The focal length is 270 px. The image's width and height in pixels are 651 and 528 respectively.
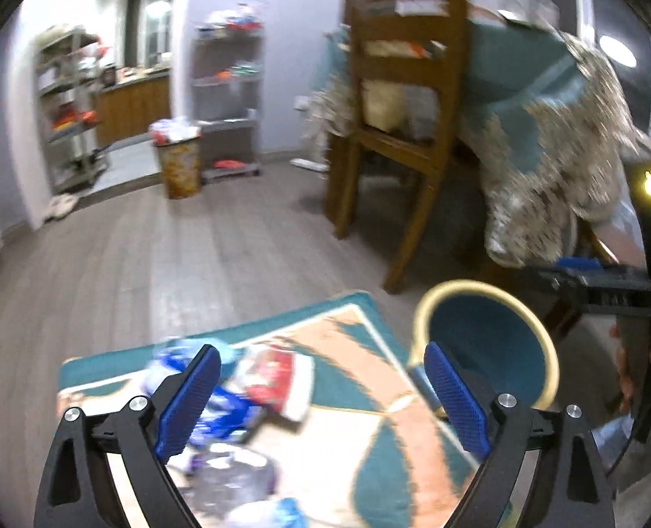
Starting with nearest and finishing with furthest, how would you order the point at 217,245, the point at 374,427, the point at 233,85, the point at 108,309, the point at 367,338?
the point at 374,427
the point at 367,338
the point at 108,309
the point at 217,245
the point at 233,85

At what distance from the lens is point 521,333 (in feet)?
1.240

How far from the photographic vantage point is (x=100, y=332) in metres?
0.546

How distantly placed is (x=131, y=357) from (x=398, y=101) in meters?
0.739

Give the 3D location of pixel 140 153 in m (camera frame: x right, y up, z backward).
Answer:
(-1.739, 1.066, -1.967)

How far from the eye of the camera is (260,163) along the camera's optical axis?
56.54 inches

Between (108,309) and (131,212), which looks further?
(131,212)

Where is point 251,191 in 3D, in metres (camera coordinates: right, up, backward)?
(-0.358, 0.352, -1.248)

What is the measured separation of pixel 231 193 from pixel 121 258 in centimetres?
61.8

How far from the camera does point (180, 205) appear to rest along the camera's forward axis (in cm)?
111.8

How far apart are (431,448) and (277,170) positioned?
1535mm

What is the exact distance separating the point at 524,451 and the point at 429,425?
26.9 cm

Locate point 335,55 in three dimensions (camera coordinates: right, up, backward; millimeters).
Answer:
(32, 664, -669)

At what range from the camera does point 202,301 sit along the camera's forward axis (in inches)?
27.01

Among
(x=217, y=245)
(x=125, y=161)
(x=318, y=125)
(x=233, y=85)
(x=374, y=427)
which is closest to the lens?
(x=374, y=427)

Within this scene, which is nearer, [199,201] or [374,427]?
[374,427]

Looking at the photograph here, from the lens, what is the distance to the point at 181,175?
1.097 metres

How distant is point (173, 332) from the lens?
0.596 m

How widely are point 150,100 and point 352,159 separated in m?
2.848

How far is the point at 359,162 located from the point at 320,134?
0.580 feet

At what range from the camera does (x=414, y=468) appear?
22.0cm

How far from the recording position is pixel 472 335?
1.506ft

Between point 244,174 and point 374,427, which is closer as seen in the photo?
point 374,427
